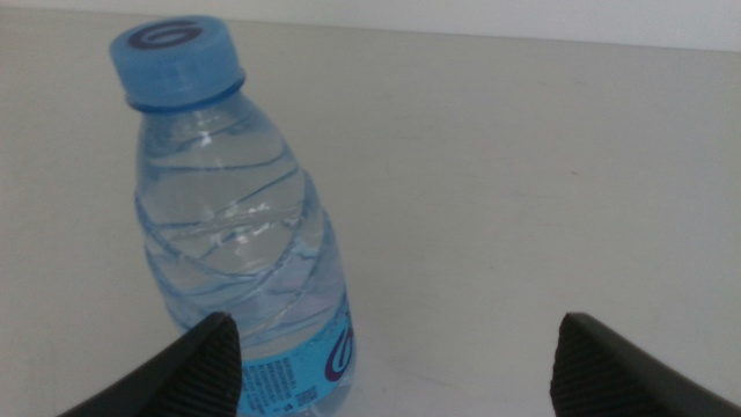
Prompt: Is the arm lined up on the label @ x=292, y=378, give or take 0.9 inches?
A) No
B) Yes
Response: A) No

